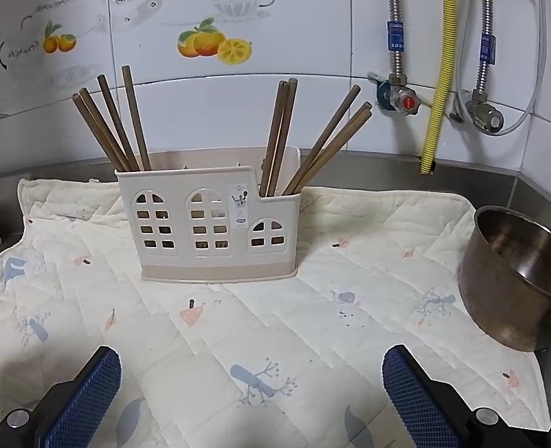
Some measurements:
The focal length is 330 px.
1. How far does pixel 440,186 sit from the pot at 518,279? Round it.
about 24 centimeters
2. At what distance from the camera does the pot at 518,279 appear? Round it.
about 25 centimeters
3. How far into the scene is pixel 379,184, counting from the camera? Round it.
about 46 centimeters
4. From the camera's point of view, which is nearer: pixel 440,186 or pixel 7,361?
pixel 7,361
